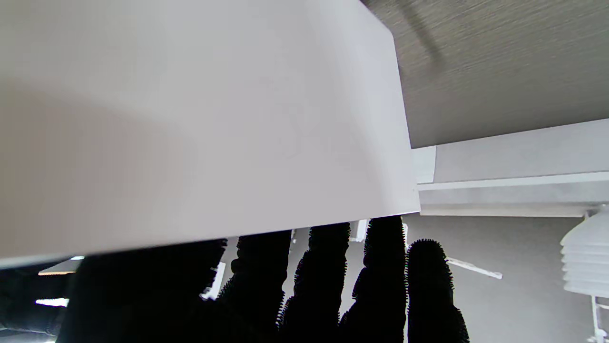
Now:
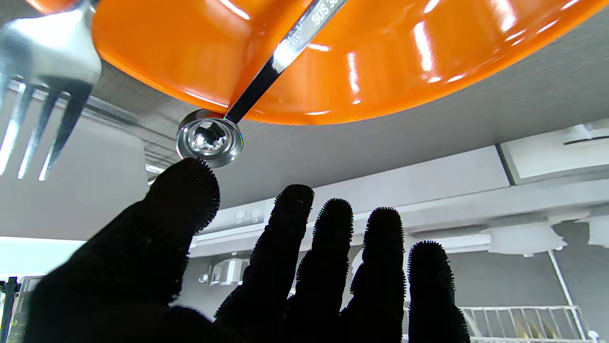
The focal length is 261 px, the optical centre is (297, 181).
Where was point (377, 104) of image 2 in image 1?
out of view
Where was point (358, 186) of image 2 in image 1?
[580, 138]
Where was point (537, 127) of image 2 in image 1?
out of view
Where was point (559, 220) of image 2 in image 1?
out of view
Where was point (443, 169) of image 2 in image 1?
out of view
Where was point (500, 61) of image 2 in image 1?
out of view
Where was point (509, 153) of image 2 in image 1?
out of view
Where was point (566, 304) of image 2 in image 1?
out of view
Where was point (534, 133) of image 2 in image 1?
out of view
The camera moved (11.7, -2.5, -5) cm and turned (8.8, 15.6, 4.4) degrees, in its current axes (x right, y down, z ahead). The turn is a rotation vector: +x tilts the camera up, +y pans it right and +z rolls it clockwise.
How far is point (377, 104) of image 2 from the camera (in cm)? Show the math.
In image 1: out of view, so can't triangulate
Estimated depth ≈ 12.8 cm
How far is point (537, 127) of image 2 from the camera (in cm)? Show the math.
In image 1: out of view, so can't triangulate
Estimated depth ≈ 27.8 cm
